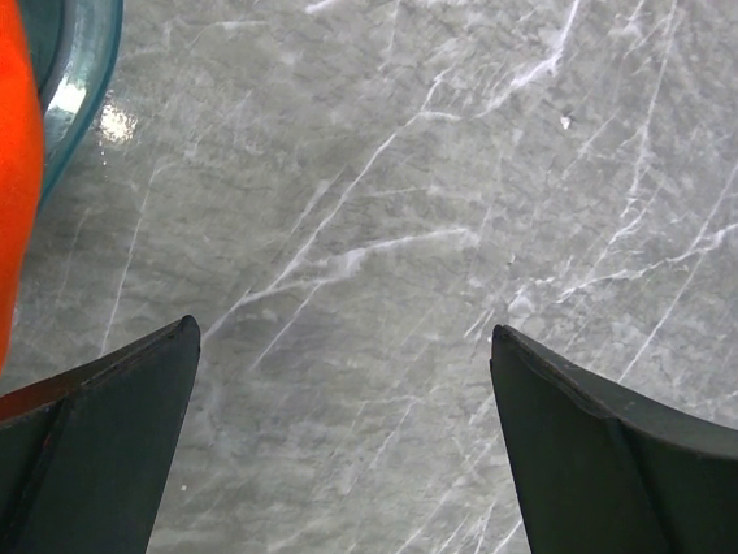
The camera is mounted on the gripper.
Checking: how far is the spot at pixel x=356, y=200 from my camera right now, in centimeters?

Estimated at 28.2 cm.

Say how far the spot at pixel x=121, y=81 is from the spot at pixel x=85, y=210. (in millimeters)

Somewhere around 58 mm.

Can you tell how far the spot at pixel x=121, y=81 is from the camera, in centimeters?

Its depth is about 21.8 cm.

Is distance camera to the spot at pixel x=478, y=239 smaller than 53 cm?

Yes

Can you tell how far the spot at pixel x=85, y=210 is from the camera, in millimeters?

219 mm, roughly.

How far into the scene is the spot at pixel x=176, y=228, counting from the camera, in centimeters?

Estimated at 23.8 cm.

